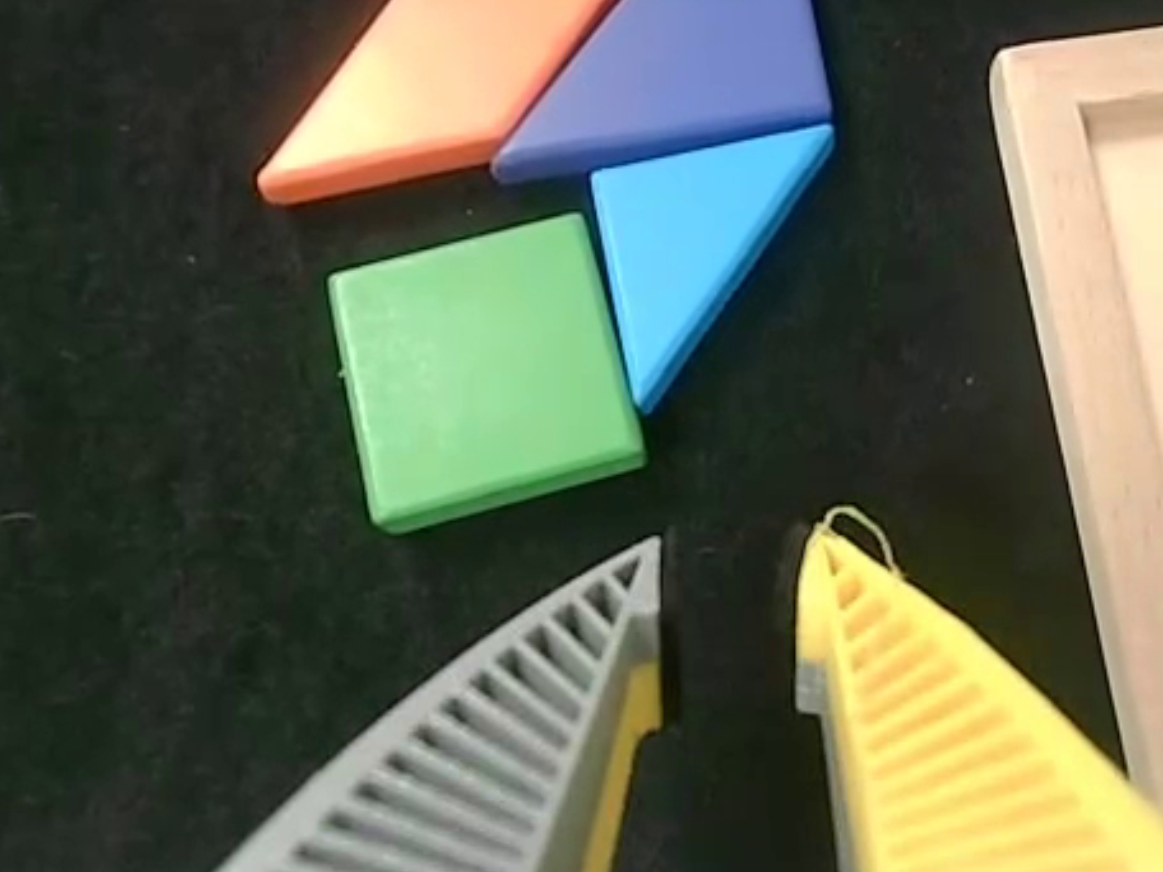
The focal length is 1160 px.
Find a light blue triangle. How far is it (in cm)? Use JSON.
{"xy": [694, 243], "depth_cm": 15.1}
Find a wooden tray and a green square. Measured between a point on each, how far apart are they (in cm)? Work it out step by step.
Wooden tray: at (1046, 312), depth ≈ 15.5 cm
Green square: at (488, 370), depth ≈ 14.6 cm
Gap in the image plane ≈ 7.3 cm
Depth gap = 15.5 - 14.6 = 0.9 cm
Straight-line distance = sqrt(gap in the image plane^2 + depth gap^2) = sqrt(7.3^2 + 0.9^2) = 7.4 cm
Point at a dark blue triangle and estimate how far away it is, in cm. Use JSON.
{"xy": [692, 31], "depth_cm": 15.8}
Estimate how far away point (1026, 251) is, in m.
0.159
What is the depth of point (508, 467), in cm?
14.3
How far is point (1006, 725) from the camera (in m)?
0.103
